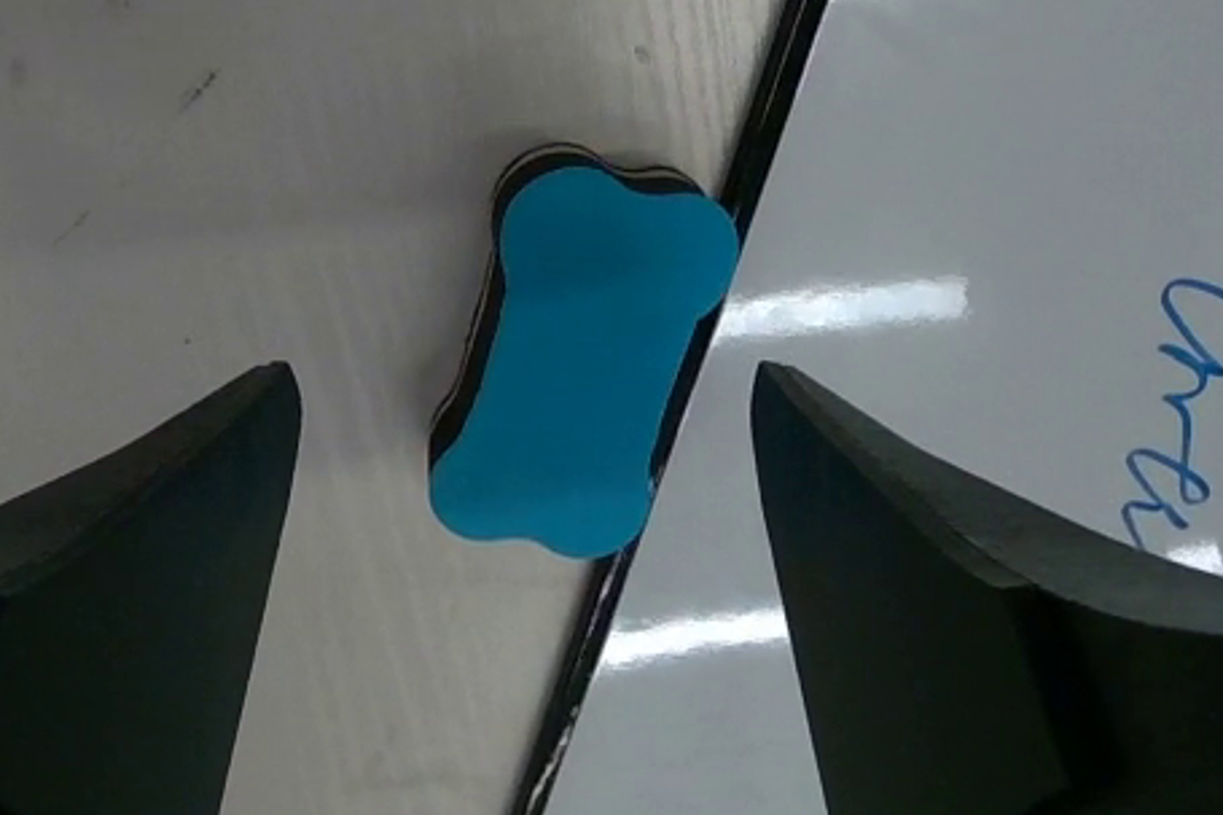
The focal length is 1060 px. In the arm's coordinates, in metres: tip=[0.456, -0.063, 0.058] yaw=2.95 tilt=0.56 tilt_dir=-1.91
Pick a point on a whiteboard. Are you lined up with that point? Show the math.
Whiteboard: at (1068, 229)
Where the gripper would land: (508, 314)
Error right in the image ≈ 0.109 m
Error up in the image ≈ 0.006 m
Image right, in the arm's axes = (cos(yaw), sin(yaw)) = (cos(2.95), sin(2.95)) = (-0.982, 0.190)
Image up, in the arm's axes = (-sin(yaw), cos(yaw)) = (-0.190, -0.982)
Move = error right × image right + error up × image up = 0.109 × (-0.982, 0.190) + 0.006 × (-0.190, -0.982) = (-0.108, 0.015) m
New position = tip + move = (0.456, -0.063) + (-0.108, 0.015) = (0.348, -0.048) m
Distance to move = √((-0.108)² + 0.015²) = 0.109 m
Lined up (within 0.02 m)? 0.109 ≥ 0.02, so no
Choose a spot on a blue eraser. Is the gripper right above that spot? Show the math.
Blue eraser: at (614, 256)
Where the gripper would land: (508, 314)
Error right in the image ≈ 0.018 m
Error up in the image ≈ 0.010 m
Image right, in the arm's axes = (cos(yaw), sin(yaw)) = (cos(2.95), sin(2.95)) = (-0.982, 0.190)
Image up, in the arm's axes = (-sin(yaw), cos(yaw)) = (-0.190, -0.982)
Move = error right × image right + error up × image up = 0.018 × (-0.982, 0.190) + 0.010 × (-0.190, -0.982) = (-0.020, -0.006) m
New position = tip + move = (0.456, -0.063) + (-0.020, -0.006) = (0.436, -0.069) m
Distance to move = √((-0.020)² + (-0.006)²) = 0.021 m
Lined up (within 0.02 m)? 0.021 ≥ 0.02, so no
